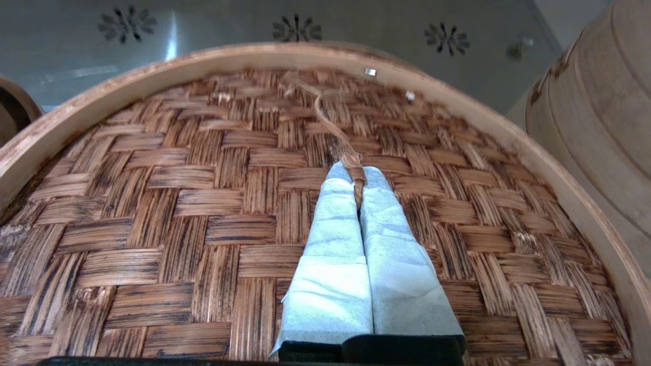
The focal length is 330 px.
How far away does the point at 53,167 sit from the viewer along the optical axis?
13.5cm

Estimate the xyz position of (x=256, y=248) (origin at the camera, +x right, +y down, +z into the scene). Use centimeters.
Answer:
(-2.5, 2.1, 11.6)

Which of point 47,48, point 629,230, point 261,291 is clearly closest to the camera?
point 261,291

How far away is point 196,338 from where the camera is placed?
0.313ft

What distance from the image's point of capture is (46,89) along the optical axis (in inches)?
15.35

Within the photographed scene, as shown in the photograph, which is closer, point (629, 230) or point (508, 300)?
point (508, 300)

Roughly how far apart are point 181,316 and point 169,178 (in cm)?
5.8

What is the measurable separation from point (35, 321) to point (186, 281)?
0.137 ft

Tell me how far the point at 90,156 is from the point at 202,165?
0.048 meters

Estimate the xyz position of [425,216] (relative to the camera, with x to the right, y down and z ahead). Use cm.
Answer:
(4.3, 1.2, 14.1)

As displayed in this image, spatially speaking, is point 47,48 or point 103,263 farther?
point 47,48

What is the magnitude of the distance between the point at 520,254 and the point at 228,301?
0.382ft

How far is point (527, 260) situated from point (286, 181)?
4.12 inches

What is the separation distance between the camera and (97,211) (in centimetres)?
12.2

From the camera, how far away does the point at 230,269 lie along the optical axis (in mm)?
110

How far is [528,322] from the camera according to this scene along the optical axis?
0.119 metres

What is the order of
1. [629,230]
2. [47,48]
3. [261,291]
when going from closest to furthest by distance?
1. [261,291]
2. [629,230]
3. [47,48]

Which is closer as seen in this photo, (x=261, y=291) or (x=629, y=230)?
(x=261, y=291)

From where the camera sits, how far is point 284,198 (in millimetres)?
132

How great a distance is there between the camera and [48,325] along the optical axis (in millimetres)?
95

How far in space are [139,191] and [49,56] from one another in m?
0.428

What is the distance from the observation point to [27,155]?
0.130 m

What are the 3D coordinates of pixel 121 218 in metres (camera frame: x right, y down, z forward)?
(-0.075, 0.011, 0.120)
